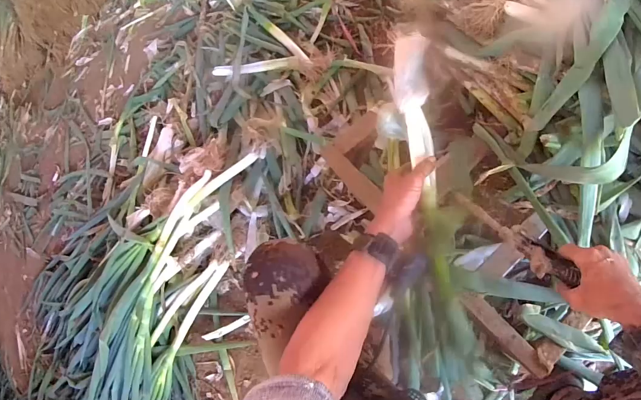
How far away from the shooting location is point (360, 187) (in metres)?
0.658

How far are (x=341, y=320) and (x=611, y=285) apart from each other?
0.316 metres

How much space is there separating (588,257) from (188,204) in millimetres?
878

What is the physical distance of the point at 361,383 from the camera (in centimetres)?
45.4

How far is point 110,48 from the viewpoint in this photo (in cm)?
153.9

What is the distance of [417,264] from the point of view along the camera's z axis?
482 mm

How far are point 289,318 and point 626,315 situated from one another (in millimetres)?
395

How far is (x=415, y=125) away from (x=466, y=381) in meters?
0.604

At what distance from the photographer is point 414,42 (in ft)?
1.789

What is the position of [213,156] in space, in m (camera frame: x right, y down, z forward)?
(-0.302, -0.115, 0.996)

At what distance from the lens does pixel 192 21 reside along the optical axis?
1.388 metres

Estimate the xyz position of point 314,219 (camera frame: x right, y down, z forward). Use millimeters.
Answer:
(-17, 50, 970)

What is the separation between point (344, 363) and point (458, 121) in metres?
0.771

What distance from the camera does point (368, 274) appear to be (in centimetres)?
44.8

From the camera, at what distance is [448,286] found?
495 mm

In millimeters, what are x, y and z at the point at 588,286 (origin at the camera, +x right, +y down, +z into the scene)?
(302, 107, 339)

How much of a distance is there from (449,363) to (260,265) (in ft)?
1.861

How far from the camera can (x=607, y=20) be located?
11.99 inches

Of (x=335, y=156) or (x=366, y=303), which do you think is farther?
(x=335, y=156)
